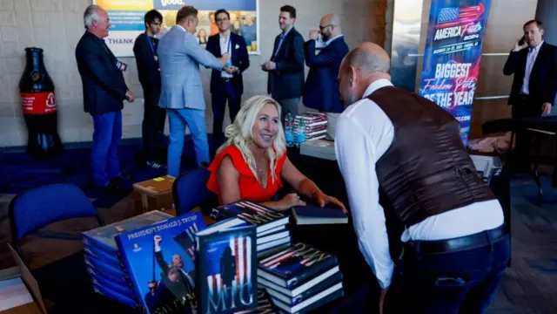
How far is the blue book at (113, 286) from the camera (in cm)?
123.4
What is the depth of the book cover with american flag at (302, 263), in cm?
120.7
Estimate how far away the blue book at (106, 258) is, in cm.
121.2
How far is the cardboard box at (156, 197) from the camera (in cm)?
320.9
